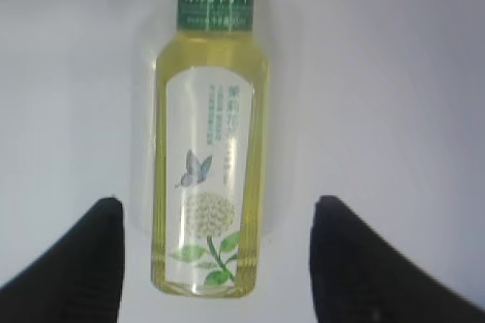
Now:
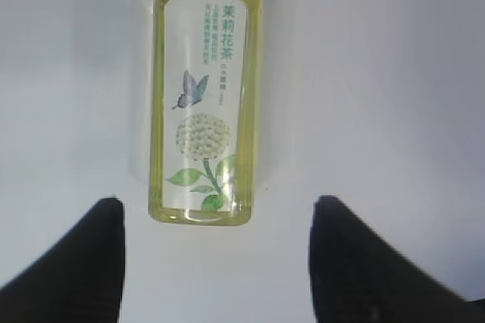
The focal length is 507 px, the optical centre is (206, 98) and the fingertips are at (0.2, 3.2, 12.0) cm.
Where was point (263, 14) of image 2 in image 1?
[269, 84]
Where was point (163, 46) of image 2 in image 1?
[165, 123]
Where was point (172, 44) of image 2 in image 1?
[174, 122]
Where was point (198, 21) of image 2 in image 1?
[202, 101]
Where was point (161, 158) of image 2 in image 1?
[164, 231]
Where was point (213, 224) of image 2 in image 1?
[217, 296]
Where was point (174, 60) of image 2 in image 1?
[176, 138]
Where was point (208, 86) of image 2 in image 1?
[212, 166]
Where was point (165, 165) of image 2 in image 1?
[168, 239]
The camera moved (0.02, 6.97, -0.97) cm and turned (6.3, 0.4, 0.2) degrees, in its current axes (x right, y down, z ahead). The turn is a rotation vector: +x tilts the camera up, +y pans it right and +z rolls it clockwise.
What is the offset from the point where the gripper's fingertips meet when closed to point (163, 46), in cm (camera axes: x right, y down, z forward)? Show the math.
In image 1: (165, 123)
Lens distortion: small
Corrected for the turn = (165, 123) rotated by (-6.3, -0.4, -0.2) degrees = (161, 180)
Parallax in y = 180 - 46 = 134 px
Pixels from centre = 180 - 98 = 82 px
Depth = (focal length * move down - pixels from centre * move ahead) / parallax = (507 * 6.97 - 82 * (-0.97)) / 134 = (3533.79 - (-79.54)) / 134 = 3613.33 / 134 = 27.0 cm
Right of the camera = (x - centre x) * depth / focal length = (163 - 206) * 27.0 / 507 = -2.3 cm
Down from the camera = (y - centre y) * depth / focal length = (46 - 98) * 27.0 / 507 = -2.8 cm
Offset = (right, down, depth) - fingertips = (-2.3, -2.8, 27.0) - (0.2, 3.2, 12.0) = (-2.5, -6.0, 15.0) cm
Between the fingers? no
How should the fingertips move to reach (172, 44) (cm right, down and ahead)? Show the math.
In image 1: (174, 122)
Lens distortion: small
Corrected for the turn = (174, 122) rotated by (-6.3, -0.4, -0.2) degrees = (170, 179)
Parallax in y = 179 - 44 = 135 px
Pixels from centre = 179 - 98 = 81 px
Depth = (focal length * move down - pixels from centre * move ahead) / parallax = (507 * 6.97 - 81 * (-0.97)) / 135 = (3533.79 - (-78.57)) / 135 = 3612.36 / 135 = 26.8 cm
Right of the camera = (x - centre x) * depth / focal length = (172 - 206) * 26.8 / 507 = -1.8 cm
Down from the camera = (y - centre y) * depth / focal length = (44 - 98) * 26.8 / 507 = -2.9 cm
Offset = (right, down, depth) - fingertips = (-1.8, -2.9, 26.8) - (0.2, 3.2, 12.0) = (-2.0, -6.1, 14.8) cm
Between the fingers? no
